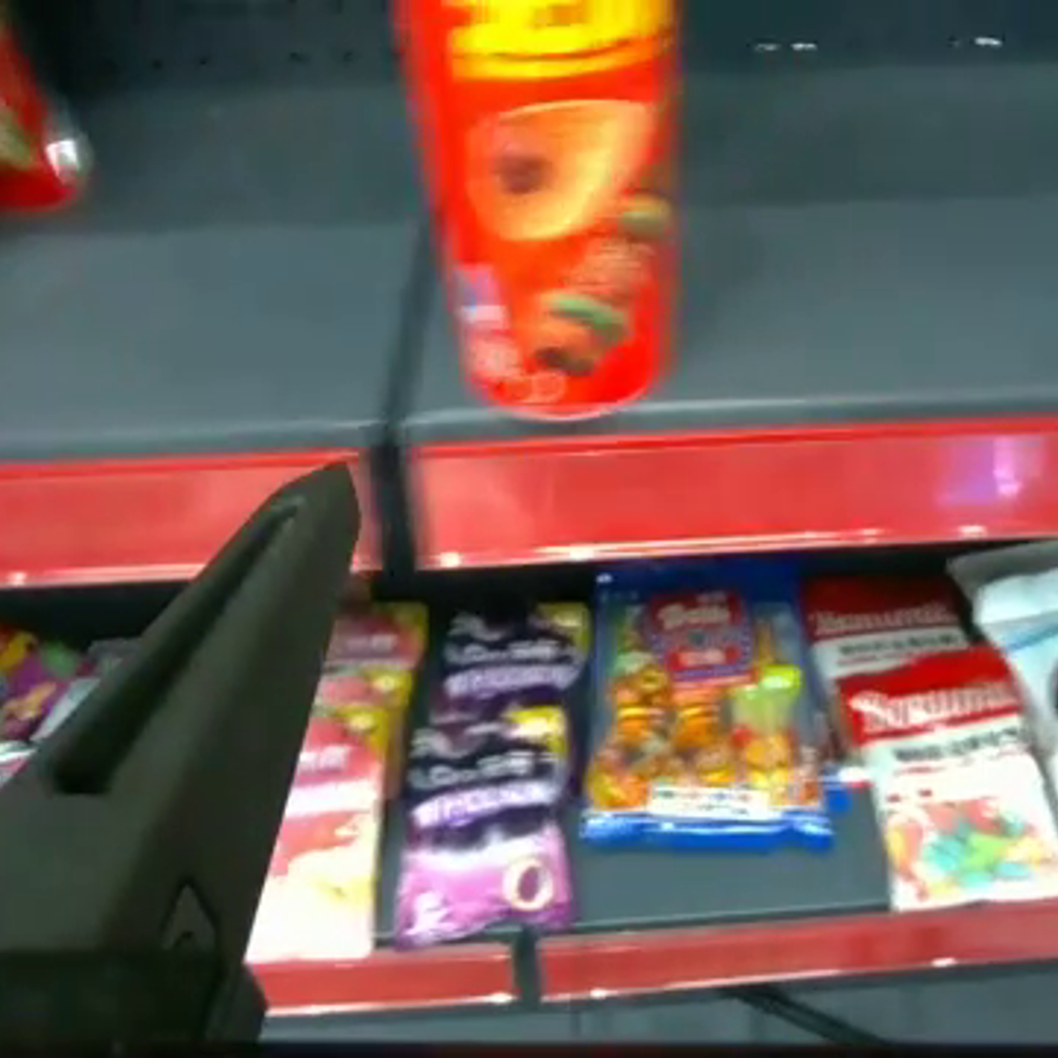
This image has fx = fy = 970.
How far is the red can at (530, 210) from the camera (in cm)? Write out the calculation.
Real size ≈ 6.4 cm
Edges: (436, 210), (671, 210)
Size in pixels = 671 - 436 = 235 px
Distance = focal length · real size / size in pixels = 970 · 6.4 / 235 = 26.4 cm
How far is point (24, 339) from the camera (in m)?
0.34
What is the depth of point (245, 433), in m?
0.30
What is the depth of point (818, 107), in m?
0.47
